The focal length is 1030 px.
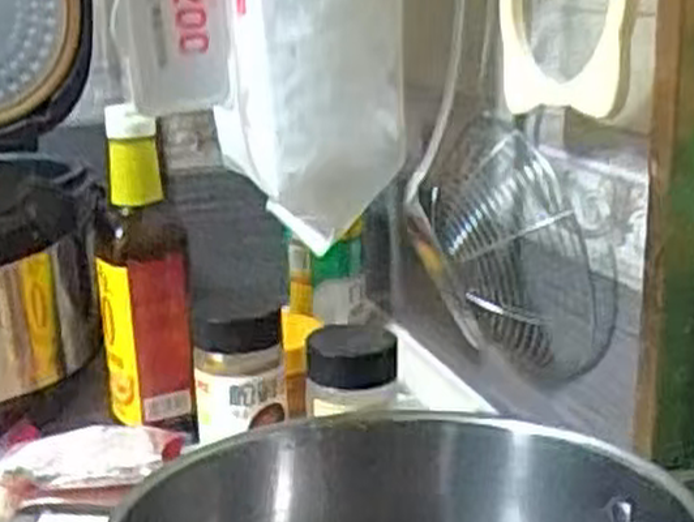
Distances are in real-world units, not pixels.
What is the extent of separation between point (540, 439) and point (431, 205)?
150mm

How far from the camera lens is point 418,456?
0.507 meters

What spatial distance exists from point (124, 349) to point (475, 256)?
247mm

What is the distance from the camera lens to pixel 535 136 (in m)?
0.515

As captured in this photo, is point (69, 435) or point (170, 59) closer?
point (170, 59)

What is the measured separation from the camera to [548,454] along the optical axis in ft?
1.567

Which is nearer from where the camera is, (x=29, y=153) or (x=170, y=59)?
(x=170, y=59)

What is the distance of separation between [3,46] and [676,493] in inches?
24.01

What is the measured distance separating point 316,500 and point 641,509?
16.0cm

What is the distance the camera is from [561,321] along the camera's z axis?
1.870ft

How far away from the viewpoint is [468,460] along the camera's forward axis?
50.6 centimetres

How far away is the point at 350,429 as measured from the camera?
0.501m

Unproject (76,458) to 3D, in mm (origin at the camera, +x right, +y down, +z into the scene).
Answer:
(-172, 125, 639)

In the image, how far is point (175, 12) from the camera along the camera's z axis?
503 millimetres

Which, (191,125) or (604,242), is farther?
(191,125)

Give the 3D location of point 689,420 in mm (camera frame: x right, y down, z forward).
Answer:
(161, 76, 498)

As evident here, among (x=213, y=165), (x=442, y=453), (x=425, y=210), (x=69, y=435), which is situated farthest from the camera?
(x=213, y=165)

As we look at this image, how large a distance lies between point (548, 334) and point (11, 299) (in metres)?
0.349

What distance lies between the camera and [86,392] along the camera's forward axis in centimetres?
73.5

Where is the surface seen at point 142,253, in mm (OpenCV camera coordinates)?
(-140, -5, 700)

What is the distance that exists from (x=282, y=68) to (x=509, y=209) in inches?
5.52

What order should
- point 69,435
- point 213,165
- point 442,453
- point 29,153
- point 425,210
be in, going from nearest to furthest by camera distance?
point 442,453, point 425,210, point 69,435, point 213,165, point 29,153

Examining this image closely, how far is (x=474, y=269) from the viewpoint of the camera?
0.589 m
